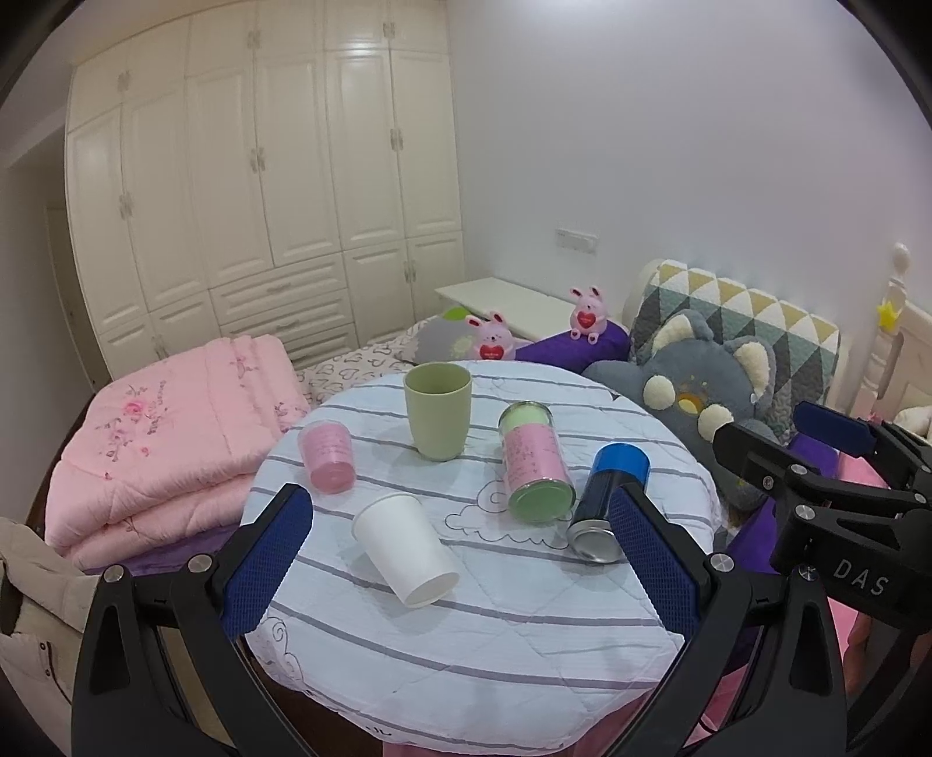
Prompt: With x set to the grey plush toy's center column, would img[:, x:] contain the green cup at pixel (x=438, y=409)'s center?
1) yes
2) no
Response: 2

Prompt: Splitting the picture with one vertical line so the white paper cup at pixel (x=405, y=551) and the grey plush toy land on different sides, which side gets the grey plush toy: left or right?
1) left
2) right
Response: 2

Prompt: Which would a tape measure from the camera show a bigger reading for, the grey plush toy or the green cup at pixel (x=438, y=409)?
1) the green cup
2) the grey plush toy
Response: 2

Prompt: Does the white paper cup at pixel (x=405, y=551) miss out on being the more distant of it and the green cup at pixel (x=438, y=409) from the lens?
1) no
2) yes
Response: 2

Prompt: Treating the picture as a map oriented with north at the top, which is further south: the white paper cup at pixel (x=405, y=551) or the green cup at pixel (x=438, y=409)?
1) the green cup
2) the white paper cup
Response: 2

